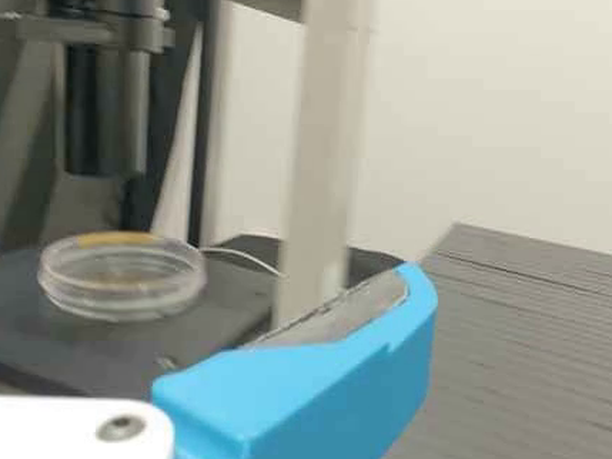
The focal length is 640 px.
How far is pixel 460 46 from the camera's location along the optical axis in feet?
2.75

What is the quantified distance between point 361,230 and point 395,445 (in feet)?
2.09

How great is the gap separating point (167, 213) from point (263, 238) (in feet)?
0.61

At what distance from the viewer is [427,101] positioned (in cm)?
86.8

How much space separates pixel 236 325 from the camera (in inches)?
13.78

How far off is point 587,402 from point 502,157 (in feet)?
1.68

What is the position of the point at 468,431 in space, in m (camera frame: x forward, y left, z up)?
(0.333, -0.083, -0.103)

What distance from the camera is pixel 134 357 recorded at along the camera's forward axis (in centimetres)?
30.7

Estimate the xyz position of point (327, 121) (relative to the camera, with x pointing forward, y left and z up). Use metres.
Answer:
(0.284, -0.010, 0.048)

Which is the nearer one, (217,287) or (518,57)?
(217,287)

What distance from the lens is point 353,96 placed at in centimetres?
29.4

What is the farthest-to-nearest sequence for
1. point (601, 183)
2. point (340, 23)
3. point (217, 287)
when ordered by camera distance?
point (601, 183) → point (217, 287) → point (340, 23)

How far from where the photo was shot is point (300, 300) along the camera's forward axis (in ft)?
1.01

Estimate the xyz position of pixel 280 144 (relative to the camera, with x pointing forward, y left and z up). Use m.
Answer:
(0.965, 0.039, 0.128)

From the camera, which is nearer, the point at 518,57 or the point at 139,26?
the point at 139,26

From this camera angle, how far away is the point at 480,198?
0.86 metres

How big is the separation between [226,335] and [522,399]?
175mm

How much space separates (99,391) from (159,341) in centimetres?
4.9

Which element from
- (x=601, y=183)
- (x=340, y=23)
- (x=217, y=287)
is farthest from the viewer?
(x=601, y=183)

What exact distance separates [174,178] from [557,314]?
0.68m

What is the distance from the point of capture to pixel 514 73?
818mm

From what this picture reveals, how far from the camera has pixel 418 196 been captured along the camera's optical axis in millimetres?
897

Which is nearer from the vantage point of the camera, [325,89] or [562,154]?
[325,89]
